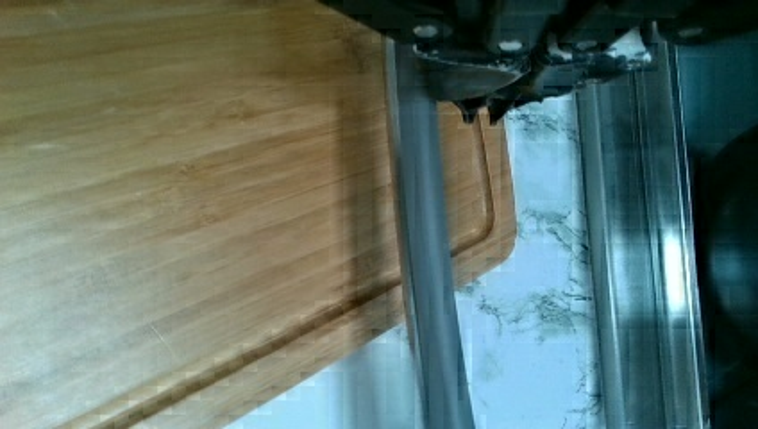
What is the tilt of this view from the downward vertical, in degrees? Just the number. 36
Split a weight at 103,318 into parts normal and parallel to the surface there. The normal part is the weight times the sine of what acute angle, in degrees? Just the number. 89
